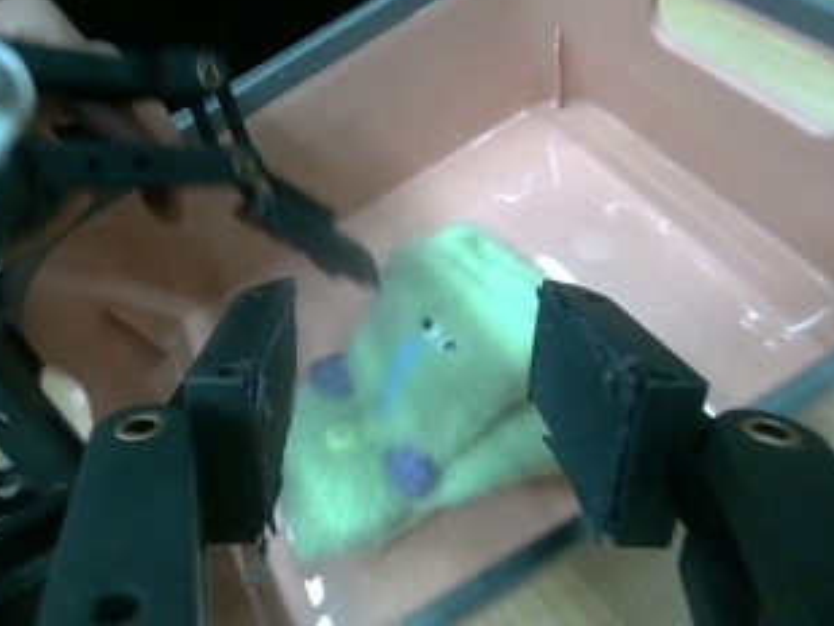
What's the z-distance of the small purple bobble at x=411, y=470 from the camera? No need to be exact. It's 7 in away.
